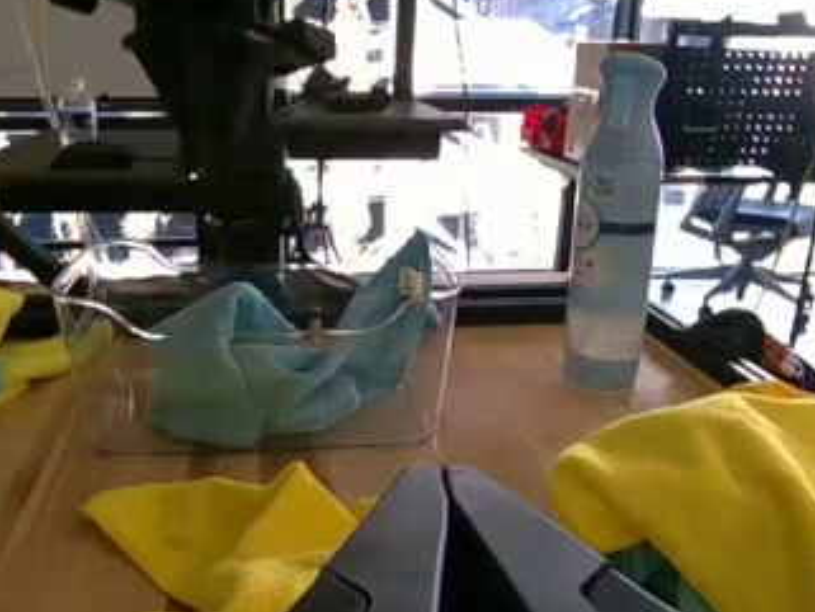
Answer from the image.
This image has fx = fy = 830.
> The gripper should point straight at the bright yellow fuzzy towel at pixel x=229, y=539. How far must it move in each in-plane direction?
left: 82 mm; down: 176 mm
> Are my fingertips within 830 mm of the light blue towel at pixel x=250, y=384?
yes
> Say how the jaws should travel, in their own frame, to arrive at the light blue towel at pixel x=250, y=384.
left: 86 mm; down: 139 mm; forward: 381 mm
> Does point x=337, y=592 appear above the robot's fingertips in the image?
no
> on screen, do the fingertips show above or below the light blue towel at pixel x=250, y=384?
below
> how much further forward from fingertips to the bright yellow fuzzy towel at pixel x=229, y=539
263 mm
